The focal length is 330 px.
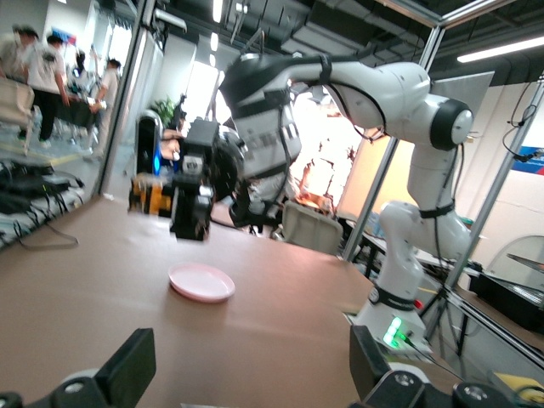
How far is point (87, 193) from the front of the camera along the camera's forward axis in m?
1.39

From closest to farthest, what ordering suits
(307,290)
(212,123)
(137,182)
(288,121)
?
(137,182), (212,123), (288,121), (307,290)

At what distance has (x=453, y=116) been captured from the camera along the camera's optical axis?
604 millimetres

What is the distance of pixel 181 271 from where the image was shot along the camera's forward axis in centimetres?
94.1

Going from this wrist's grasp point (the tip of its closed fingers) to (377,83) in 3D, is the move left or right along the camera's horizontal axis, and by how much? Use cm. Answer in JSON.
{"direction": "right", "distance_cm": 19.2}

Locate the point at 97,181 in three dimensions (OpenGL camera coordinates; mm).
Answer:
(-763, 113, -1409)

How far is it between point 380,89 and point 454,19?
1.15 meters

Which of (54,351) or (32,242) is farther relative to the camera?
(32,242)

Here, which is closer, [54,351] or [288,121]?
[288,121]

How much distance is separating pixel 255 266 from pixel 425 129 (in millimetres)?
774

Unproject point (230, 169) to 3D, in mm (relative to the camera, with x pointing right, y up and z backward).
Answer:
(-62, 54, -465)

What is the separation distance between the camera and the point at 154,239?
1.15 metres

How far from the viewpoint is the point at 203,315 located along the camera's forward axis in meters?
0.79

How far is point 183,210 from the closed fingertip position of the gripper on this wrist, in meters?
0.25

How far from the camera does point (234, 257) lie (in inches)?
48.39

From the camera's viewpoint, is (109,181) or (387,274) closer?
(387,274)

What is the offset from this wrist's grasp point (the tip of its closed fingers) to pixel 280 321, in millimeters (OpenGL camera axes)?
(25, -244, -719)

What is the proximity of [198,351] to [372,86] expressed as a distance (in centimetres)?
60.6

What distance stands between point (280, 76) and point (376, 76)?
189 mm

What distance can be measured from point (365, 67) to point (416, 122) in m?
0.15

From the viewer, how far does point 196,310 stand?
802mm

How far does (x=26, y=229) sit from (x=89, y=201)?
1.322 ft

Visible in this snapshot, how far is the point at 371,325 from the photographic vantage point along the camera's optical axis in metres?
0.97

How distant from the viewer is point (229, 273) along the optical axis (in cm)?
107.7

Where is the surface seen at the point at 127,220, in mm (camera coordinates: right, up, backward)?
(-551, -48, -1226)

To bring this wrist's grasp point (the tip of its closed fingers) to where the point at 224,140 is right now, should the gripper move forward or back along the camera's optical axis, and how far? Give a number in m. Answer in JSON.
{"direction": "forward", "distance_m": 0.299}

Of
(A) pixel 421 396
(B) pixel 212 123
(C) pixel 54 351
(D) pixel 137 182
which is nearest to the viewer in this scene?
(A) pixel 421 396
